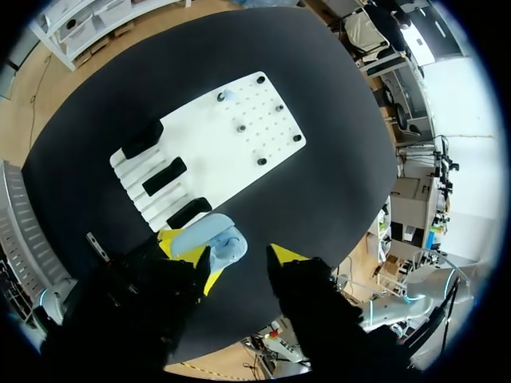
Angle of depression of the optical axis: 68°
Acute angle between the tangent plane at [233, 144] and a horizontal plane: 0°
